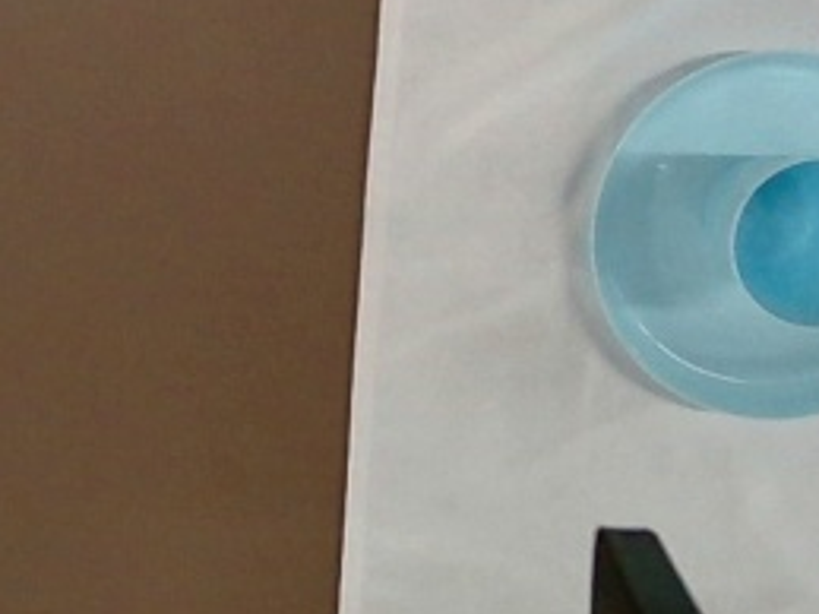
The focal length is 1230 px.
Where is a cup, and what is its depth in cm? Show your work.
Location: (817, 242)
Edges: (765, 417), (793, 51)
Size in the image = sqrt((793 - 765)^2 + (417 - 51)^2) = 367 px
Physical size: about 18.4 cm
Distance from the camera = focal length * physical size / size in the image = 1230 * 18.4 / 367 = 61.7 cm
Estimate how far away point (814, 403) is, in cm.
61.5
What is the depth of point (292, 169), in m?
0.621
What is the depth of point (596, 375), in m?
0.626
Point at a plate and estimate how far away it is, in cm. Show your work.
Location: (662, 280)
Edges: (779, 55), (779, 416)
Size in the image = 416 - 55 = 361 px
Physical size: about 18.2 cm
Distance from the camera = focal length * physical size / size in the image = 1230 * 18.2 / 361 = 62.0 cm
